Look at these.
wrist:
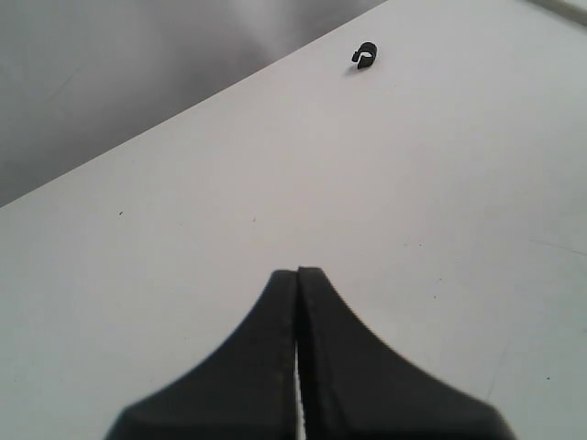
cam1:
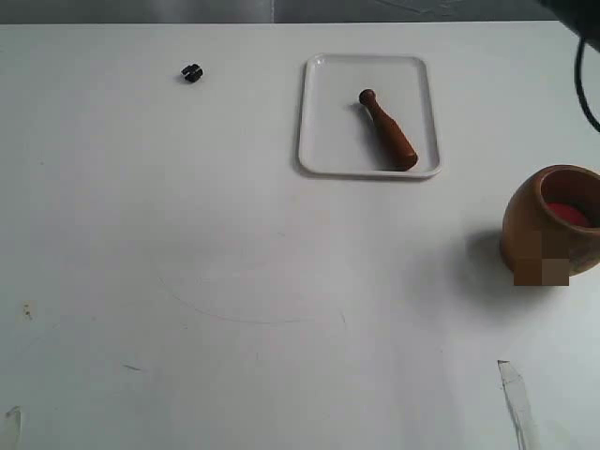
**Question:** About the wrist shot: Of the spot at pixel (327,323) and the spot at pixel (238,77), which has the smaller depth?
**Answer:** the spot at pixel (327,323)

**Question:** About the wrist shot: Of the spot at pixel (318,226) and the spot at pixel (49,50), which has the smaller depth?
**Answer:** the spot at pixel (318,226)

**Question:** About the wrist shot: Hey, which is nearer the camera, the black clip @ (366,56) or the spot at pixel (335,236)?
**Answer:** the spot at pixel (335,236)

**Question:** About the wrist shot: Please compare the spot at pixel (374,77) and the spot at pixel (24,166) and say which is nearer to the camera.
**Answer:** the spot at pixel (374,77)

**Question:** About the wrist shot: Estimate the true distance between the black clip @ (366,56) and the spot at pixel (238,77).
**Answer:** about 25 cm

